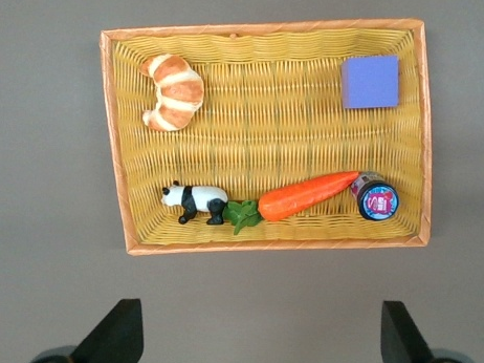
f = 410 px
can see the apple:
NO.
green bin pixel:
No green bin in this image.
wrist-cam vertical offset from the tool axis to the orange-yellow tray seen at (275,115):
103 mm up.
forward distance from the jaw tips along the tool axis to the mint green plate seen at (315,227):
No mint green plate visible.
